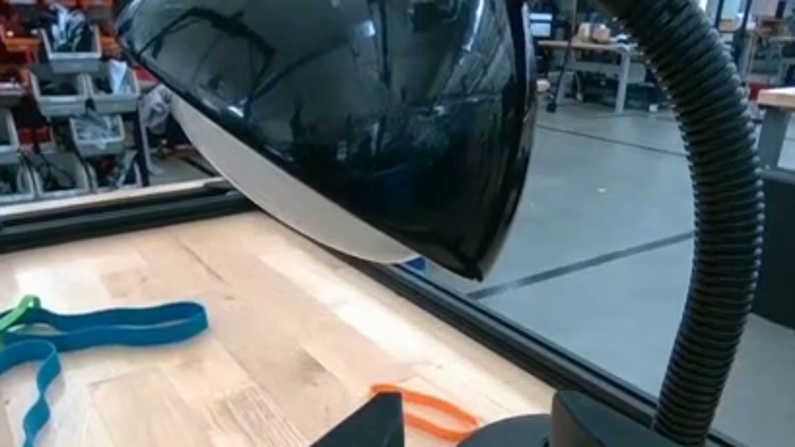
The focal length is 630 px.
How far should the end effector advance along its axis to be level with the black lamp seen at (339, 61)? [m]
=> approximately 0.077 metres
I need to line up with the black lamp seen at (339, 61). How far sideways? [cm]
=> 3.0 centimetres left
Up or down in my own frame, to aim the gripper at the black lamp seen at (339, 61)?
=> up
